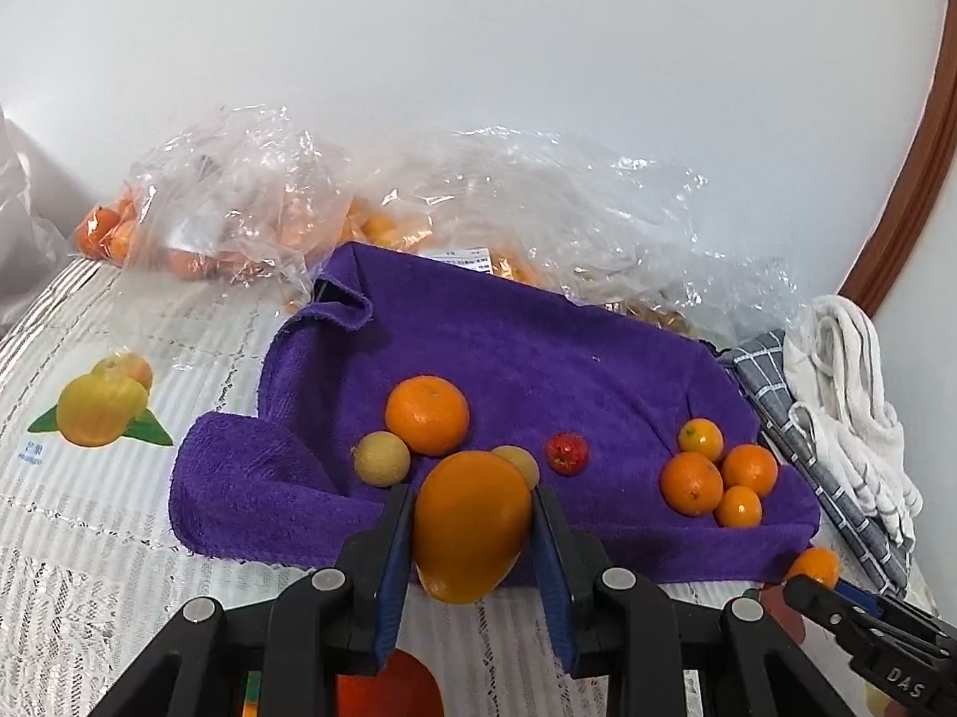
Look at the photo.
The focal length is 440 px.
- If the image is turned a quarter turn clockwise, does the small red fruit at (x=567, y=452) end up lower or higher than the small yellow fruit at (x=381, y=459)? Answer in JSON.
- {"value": "lower"}
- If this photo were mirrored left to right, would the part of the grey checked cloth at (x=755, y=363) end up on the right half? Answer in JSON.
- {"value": "no"}
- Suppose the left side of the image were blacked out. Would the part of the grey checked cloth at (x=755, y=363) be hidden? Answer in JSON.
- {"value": "no"}
